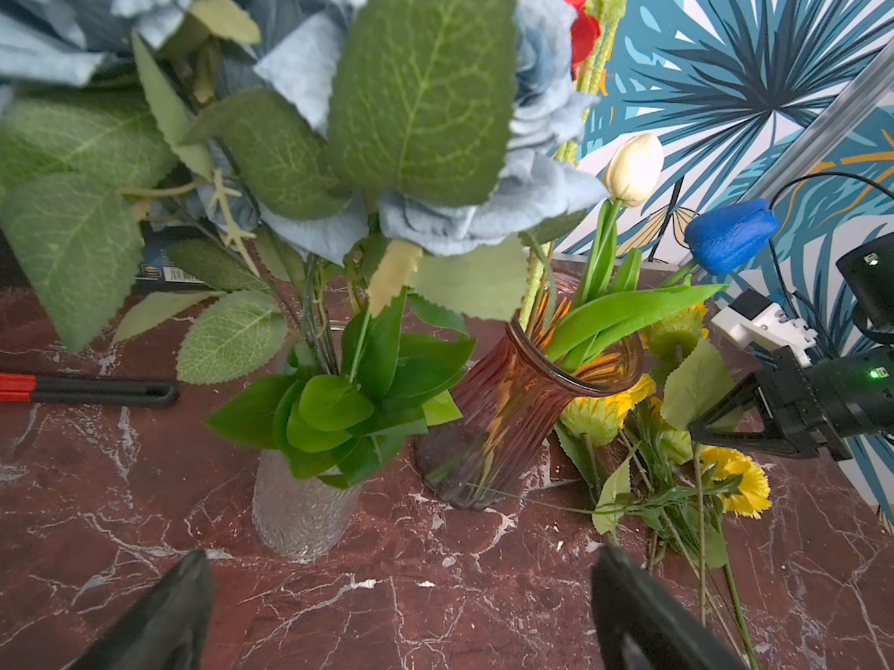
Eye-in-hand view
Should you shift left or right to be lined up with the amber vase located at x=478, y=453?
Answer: Relative to my fingers, the amber vase located at x=478, y=453 is on my right.
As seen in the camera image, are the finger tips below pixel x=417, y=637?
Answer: No.
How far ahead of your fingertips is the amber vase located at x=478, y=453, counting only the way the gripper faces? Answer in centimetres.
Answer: Along the gripper's pointing direction, the amber vase located at x=478, y=453 lies ahead of the fingertips by 20.6 cm.
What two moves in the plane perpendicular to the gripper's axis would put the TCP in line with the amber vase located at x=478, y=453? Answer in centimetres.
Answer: To line the gripper up with the amber vase located at x=478, y=453 in its own frame, it should move 6.2 cm right and 16.3 cm down.
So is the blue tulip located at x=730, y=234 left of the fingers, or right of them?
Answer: The blue tulip located at x=730, y=234 lies to the gripper's right.
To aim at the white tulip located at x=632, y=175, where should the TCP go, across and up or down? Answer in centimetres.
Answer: For the TCP to aim directly at the white tulip located at x=632, y=175, the required in-plane correction is 15.3 cm right and 3.9 cm up.
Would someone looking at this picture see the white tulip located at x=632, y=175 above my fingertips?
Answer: Yes.
